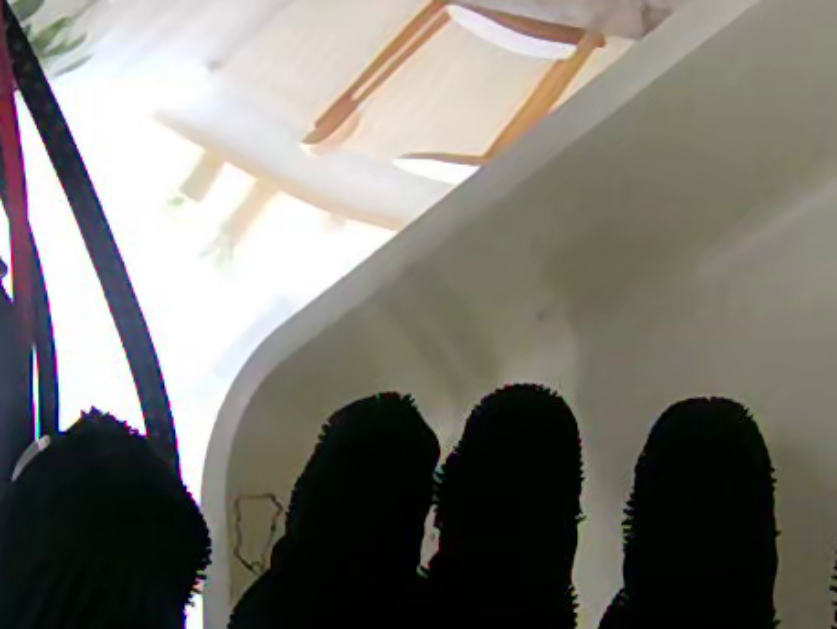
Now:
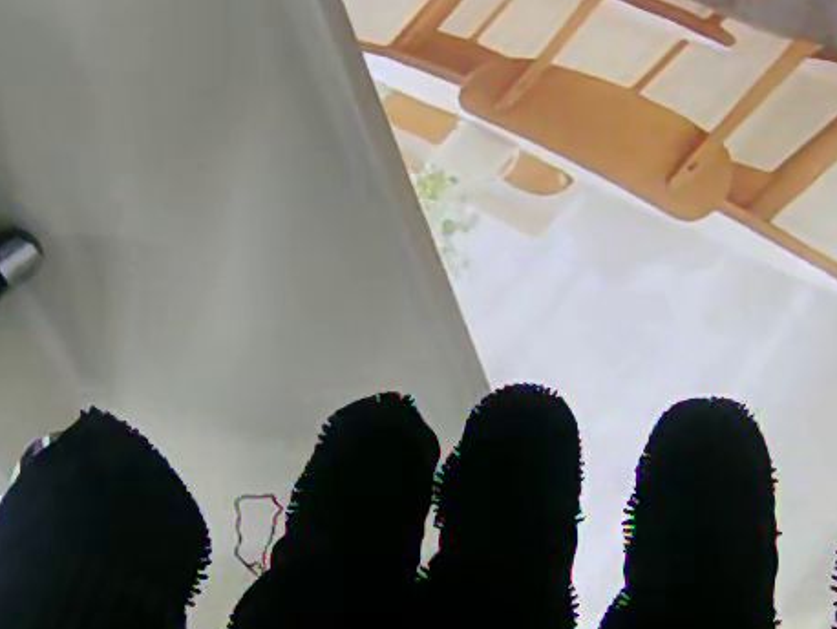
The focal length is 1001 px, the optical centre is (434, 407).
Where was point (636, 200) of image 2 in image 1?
hidden
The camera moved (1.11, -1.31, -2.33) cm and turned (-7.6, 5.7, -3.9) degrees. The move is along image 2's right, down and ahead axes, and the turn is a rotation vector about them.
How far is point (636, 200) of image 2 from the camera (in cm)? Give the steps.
In image 1: hidden, so can't triangulate
Estimated depth ≈ 51.5 cm
